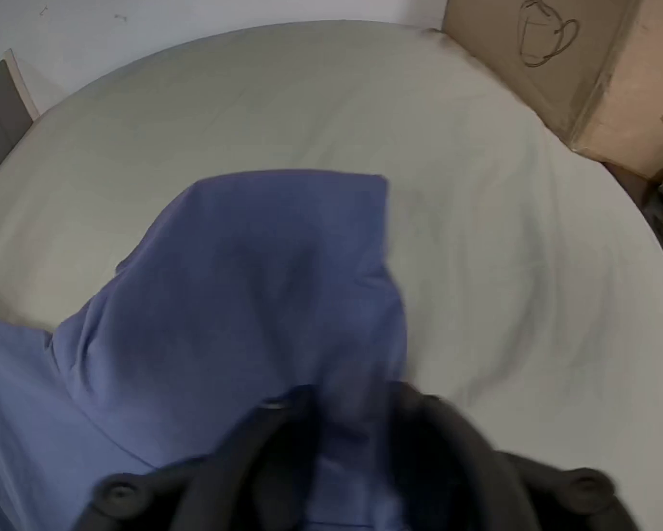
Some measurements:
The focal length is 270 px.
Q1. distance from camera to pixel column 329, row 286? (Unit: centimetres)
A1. 18.8 centimetres

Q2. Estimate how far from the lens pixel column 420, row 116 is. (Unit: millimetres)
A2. 239 millimetres

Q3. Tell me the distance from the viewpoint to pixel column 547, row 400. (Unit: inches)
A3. 3.9 inches

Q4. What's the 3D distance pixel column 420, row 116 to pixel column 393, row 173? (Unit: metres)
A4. 0.106 metres

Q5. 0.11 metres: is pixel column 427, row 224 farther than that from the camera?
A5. yes

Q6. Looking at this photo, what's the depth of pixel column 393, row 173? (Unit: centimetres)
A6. 18.8 centimetres

